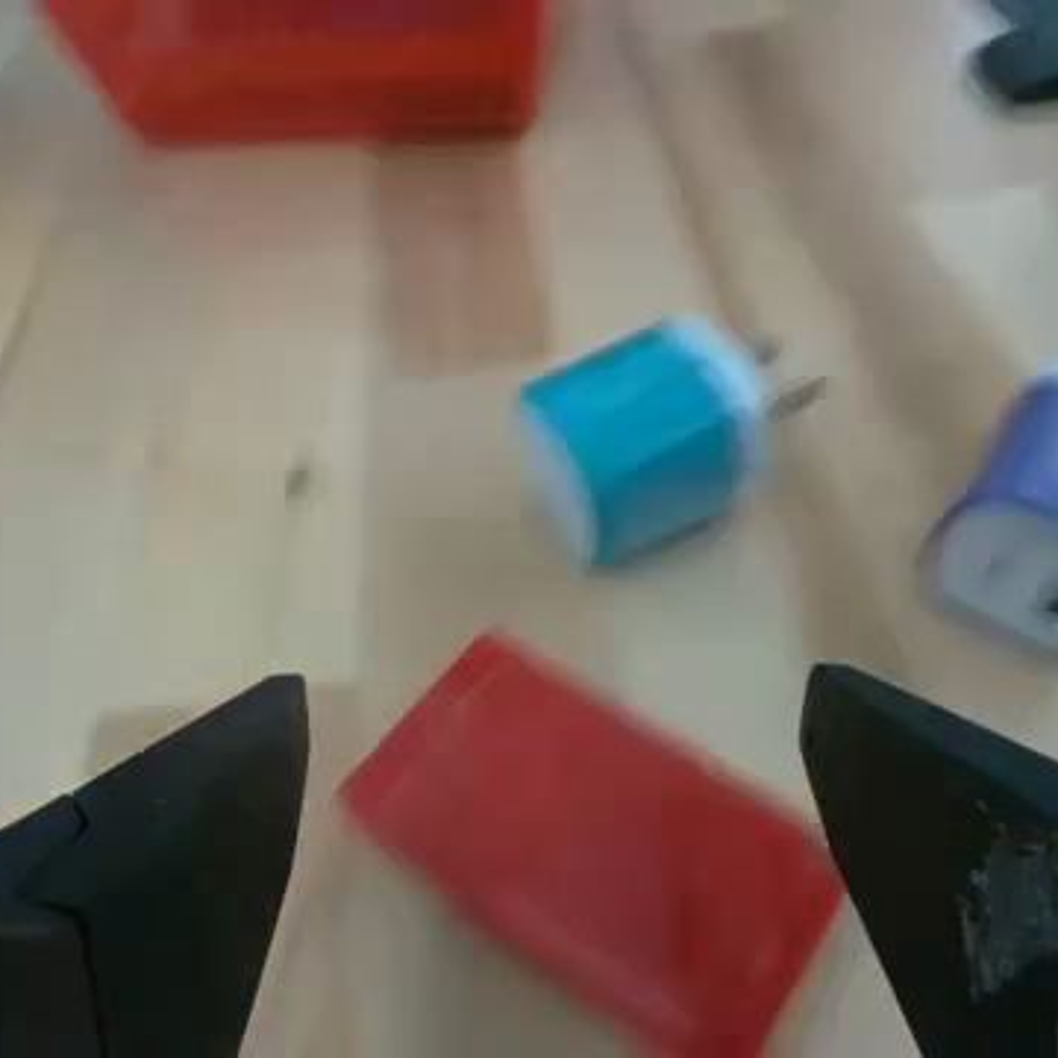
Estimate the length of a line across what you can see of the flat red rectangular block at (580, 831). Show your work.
True size ≈ 6.1 cm
Edge pixels: (412, 711), (795, 984)
Apparent size = √((795 − 412)² + (984 − 711)²) = 470 px
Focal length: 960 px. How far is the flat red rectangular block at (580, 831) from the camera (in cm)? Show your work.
Depth = focal length × true size / apparent size = 960 × 6.1 / 470 = 12.5 cm
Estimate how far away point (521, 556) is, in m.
0.175
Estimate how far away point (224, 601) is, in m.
0.177
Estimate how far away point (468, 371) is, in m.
0.210
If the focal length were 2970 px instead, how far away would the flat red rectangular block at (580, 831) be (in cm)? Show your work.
Depth = focal length × true size / apparent size = 2970 × 6.1 / 470 = 38.5 cm
